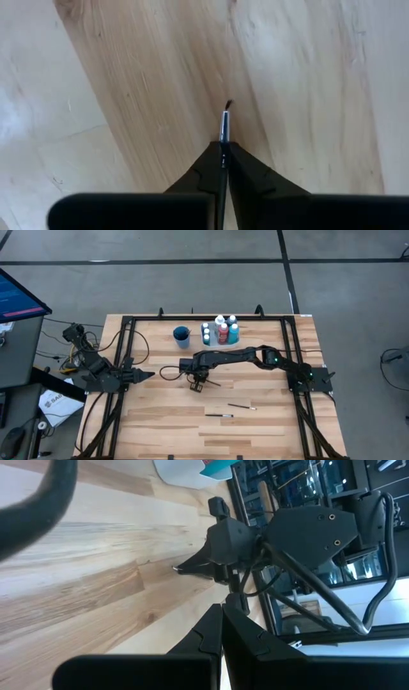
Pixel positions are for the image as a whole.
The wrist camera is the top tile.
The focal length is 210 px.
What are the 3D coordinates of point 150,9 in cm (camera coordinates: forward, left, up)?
(7.8, 2.1, 4.0)

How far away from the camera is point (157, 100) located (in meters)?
0.088

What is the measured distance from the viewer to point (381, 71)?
0.082m

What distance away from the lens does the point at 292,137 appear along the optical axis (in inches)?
3.62

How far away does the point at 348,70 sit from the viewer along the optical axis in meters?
0.083

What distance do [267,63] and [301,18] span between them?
2.0 centimetres

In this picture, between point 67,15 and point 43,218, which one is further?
point 43,218

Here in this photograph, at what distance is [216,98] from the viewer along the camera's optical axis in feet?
0.287

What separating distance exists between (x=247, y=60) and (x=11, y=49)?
0.095 meters

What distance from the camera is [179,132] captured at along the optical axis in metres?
0.093

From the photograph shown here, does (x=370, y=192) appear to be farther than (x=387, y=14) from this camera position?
Yes

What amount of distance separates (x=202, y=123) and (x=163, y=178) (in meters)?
0.033

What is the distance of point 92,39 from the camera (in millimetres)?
82

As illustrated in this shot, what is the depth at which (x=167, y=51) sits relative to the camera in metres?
0.082

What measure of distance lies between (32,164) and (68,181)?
18mm

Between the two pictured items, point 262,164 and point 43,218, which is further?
point 43,218

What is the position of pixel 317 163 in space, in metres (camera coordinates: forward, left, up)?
(0.095, -0.052, -0.022)

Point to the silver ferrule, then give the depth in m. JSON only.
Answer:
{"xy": [223, 125], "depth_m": 0.091}
